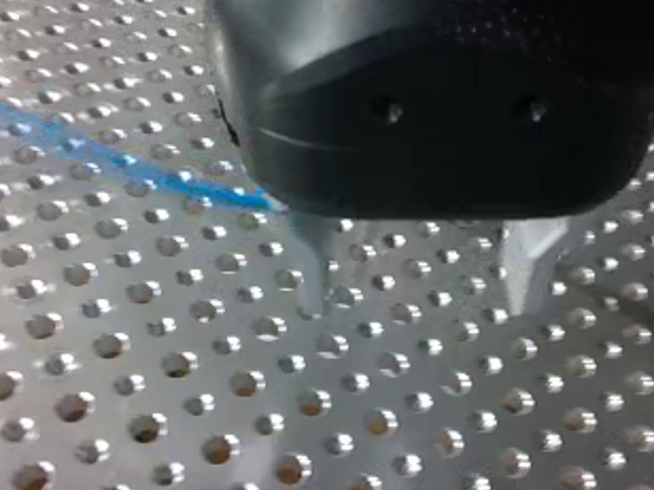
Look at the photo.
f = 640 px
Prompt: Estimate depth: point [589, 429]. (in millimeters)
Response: 191 mm

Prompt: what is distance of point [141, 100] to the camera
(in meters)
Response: 0.259 m

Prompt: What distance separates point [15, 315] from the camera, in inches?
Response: 7.5 in

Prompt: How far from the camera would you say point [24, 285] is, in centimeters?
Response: 19.8 cm

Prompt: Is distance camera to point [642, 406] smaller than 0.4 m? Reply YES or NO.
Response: YES

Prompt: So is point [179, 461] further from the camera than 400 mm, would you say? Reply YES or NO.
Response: NO

